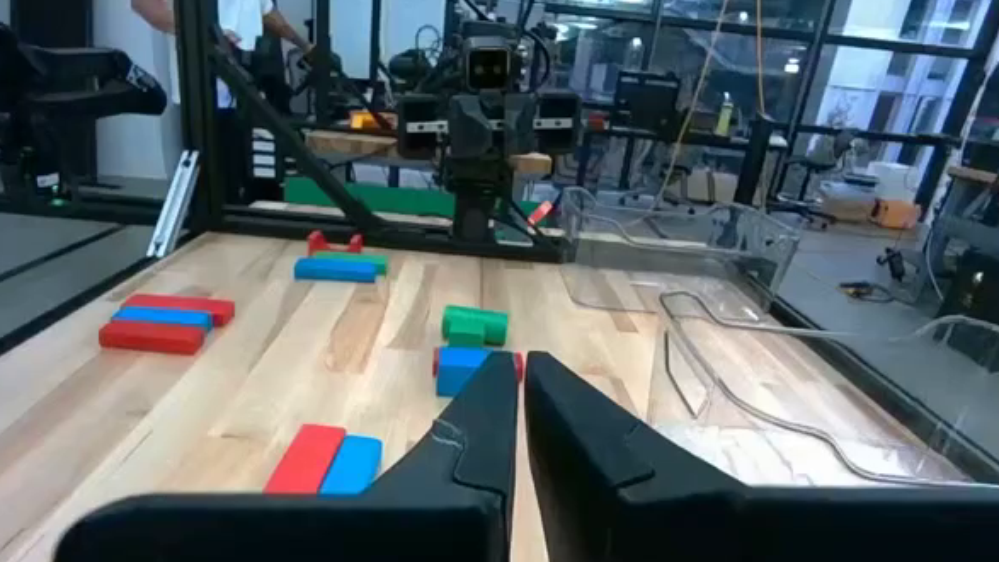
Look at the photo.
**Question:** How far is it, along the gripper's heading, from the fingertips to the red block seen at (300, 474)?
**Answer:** 158 millimetres

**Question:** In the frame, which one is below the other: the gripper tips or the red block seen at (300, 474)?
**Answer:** The red block seen at (300, 474)

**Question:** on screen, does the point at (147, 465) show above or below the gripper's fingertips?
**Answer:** Below

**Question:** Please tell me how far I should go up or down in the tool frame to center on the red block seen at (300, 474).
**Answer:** Down: 154 millimetres

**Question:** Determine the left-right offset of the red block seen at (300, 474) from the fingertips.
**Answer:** Left: 111 millimetres

